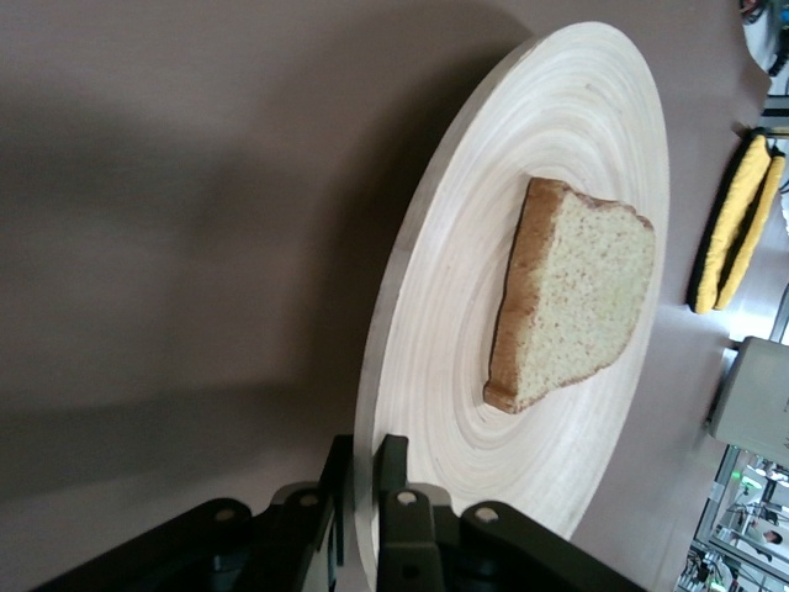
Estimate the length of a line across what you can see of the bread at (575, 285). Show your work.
True size ≈ 10.6 cm
Edge pixels: (549, 391), (597, 199)
Size in the image = √((597 - 549)² + (391 - 199)²) = 198 px
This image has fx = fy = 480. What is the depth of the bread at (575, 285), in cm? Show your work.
Depth = focal length × true size / size in the image = 480 × 10.6 / 198 = 25.7 cm
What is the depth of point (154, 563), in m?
0.093
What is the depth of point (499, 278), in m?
0.228
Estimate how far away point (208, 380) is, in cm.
16.0
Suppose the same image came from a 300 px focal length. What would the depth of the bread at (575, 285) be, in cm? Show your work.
Depth = focal length × true size / size in the image = 300 × 10.6 / 198 = 16.1 cm
